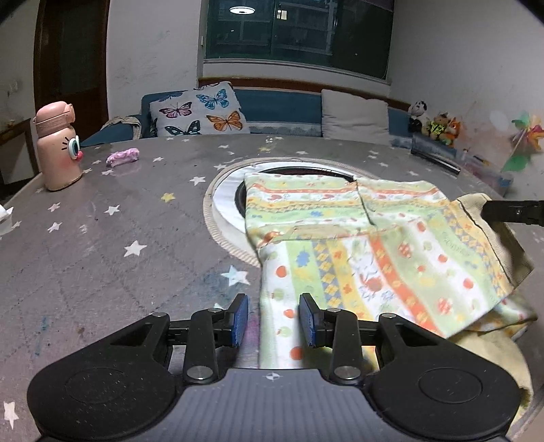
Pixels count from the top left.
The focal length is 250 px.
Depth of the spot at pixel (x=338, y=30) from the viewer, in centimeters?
202 cm, roughly.
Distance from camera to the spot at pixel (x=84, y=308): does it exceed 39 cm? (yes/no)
no
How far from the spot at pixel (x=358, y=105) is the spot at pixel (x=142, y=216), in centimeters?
~191 cm
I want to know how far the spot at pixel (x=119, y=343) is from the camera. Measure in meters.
Around 0.07 m.
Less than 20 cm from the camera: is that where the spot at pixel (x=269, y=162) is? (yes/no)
no
